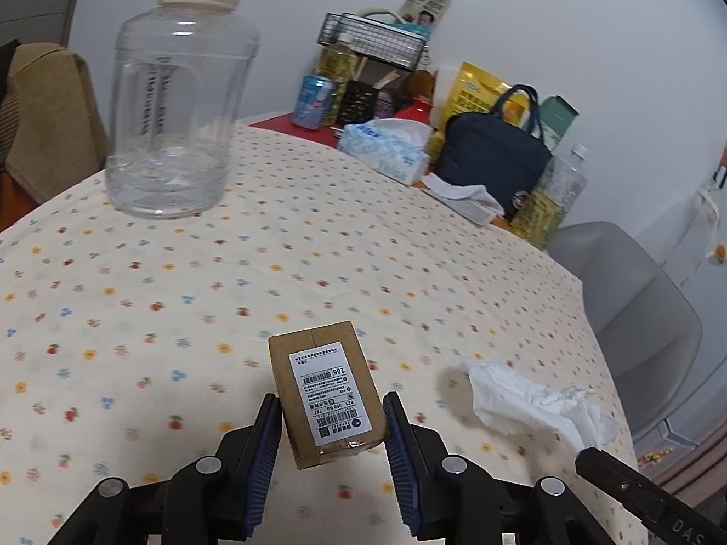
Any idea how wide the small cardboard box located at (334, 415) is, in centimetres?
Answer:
roughly 3.1 cm
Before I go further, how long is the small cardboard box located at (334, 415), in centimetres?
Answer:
roughly 4.5 cm
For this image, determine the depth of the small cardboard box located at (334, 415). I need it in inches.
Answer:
roughly 4.2 in
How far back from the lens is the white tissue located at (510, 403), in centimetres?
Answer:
roughly 17.0 cm
